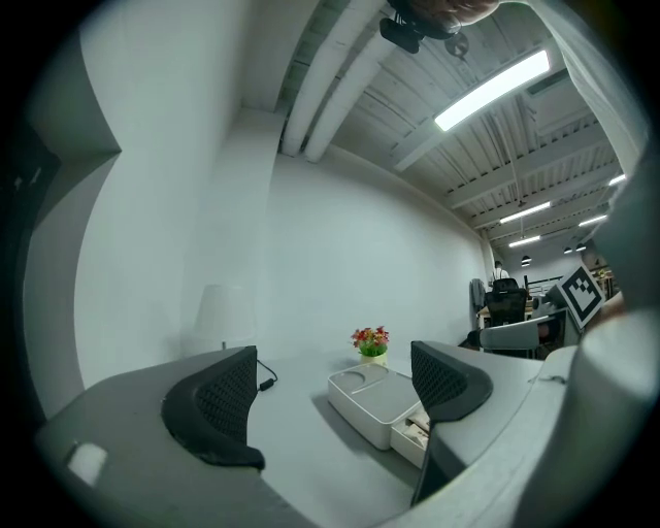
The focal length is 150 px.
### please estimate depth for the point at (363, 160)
1601 mm

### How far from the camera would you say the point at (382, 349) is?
603 mm

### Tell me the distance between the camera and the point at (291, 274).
1084 mm

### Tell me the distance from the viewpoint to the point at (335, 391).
362 mm

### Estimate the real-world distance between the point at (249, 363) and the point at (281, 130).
1582 mm

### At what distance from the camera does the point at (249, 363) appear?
74 mm

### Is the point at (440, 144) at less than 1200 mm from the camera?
nope

